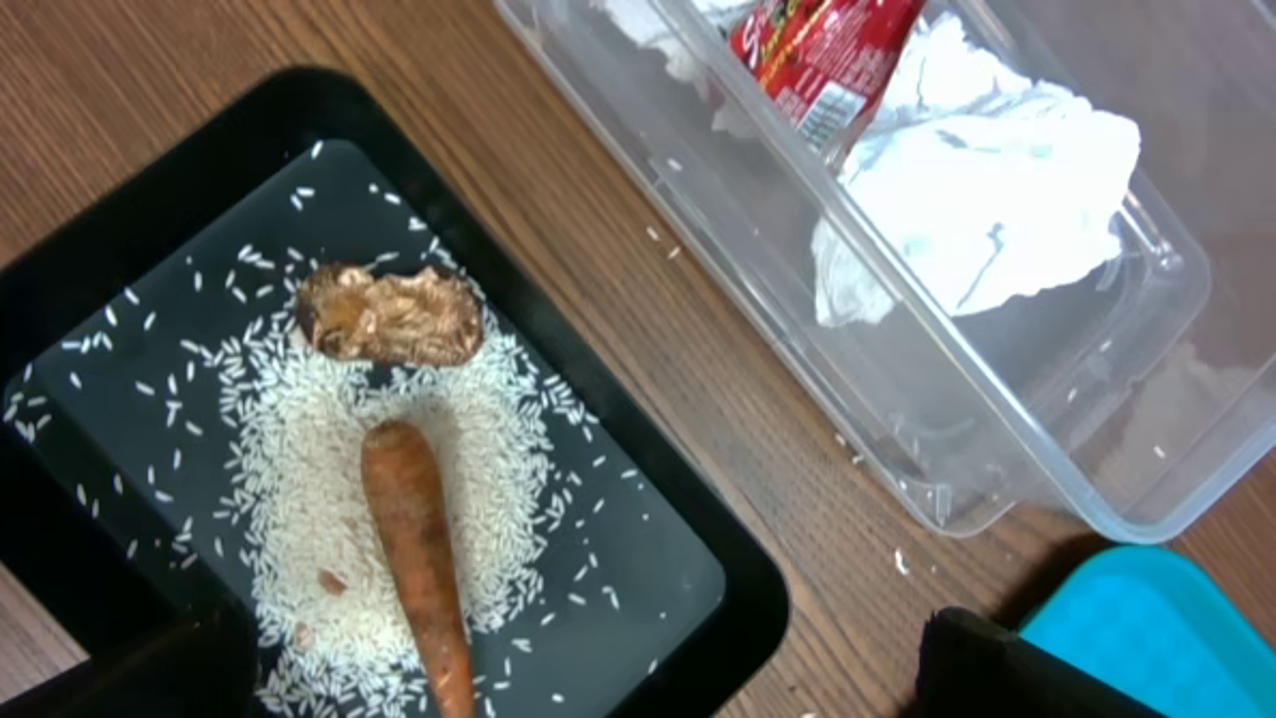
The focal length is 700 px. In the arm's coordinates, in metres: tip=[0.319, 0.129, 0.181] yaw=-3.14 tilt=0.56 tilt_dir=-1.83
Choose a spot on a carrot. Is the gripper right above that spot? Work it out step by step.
Carrot: at (400, 469)
Spot straight below the gripper: (512, 514)
Gap right in the picture ~ -0.040 m
Gap up in the picture ~ 0.018 m
Picture right, in the arm's axes = (cos(yaw), sin(yaw)) = (cos(-3.14), sin(-3.14)) = (-1.000, -0.002)
Picture up, in the arm's axes = (-sin(yaw), cos(yaw)) = (0.002, -1.000)
Move = gap right * picture right + gap up * picture up = -0.040 * (-1.000, -0.002) + 0.018 * (0.002, -1.000) = (0.040, -0.018) m
Goal = tip + move = (0.319, 0.129) + (0.040, -0.018) = (0.359, 0.111) m
Distance to move = sqrt(0.040**2 + (-0.018)**2) = 0.044 m
Lined up (within 0.02 m)? 0.044 >= 0.02, so no
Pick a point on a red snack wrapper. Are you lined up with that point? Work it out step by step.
Red snack wrapper: at (819, 46)
Spot straight below the gripper: (512, 514)
Gap right in the picture ~ 0.118 m
Gap up in the picture ~ 0.190 m
Picture right, in the arm's axes = (cos(yaw), sin(yaw)) = (cos(-3.14), sin(-3.14)) = (-1.000, -0.002)
Picture up, in the arm's axes = (-sin(yaw), cos(yaw)) = (0.002, -1.000)
Move = gap right * picture right + gap up * picture up = 0.118 * (-1.000, -0.002) + 0.190 * (0.002, -1.000) = (-0.118, -0.190) m
Goal = tip + move = (0.319, 0.129) + (-0.118, -0.190) = (0.201, -0.061) m
Distance to move = sqrt((-0.118)**2 + (-0.190)**2) = 0.224 m
Lined up (within 0.02 m)? 0.224 >= 0.02, so no
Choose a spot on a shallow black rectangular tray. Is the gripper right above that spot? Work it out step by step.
Shallow black rectangular tray: at (310, 106)
Spot straight below the gripper: (512, 514)
Gap right in the picture ~ -0.079 m
Gap up in the picture ~ 0.151 m
Picture right, in the arm's axes = (cos(yaw), sin(yaw)) = (cos(-3.14), sin(-3.14)) = (-1.000, -0.002)
Picture up, in the arm's axes = (-sin(yaw), cos(yaw)) = (0.002, -1.000)
Move = gap right * picture right + gap up * picture up = -0.079 * (-1.000, -0.002) + 0.151 * (0.002, -1.000) = (0.079, -0.151) m
Goal = tip + move = (0.319, 0.129) + (0.079, -0.151) = (0.398, -0.022) m
Distance to move = sqrt(0.079**2 + (-0.151)**2) = 0.170 m
Lined up (within 0.02 m)? 0.170 >= 0.02, so no
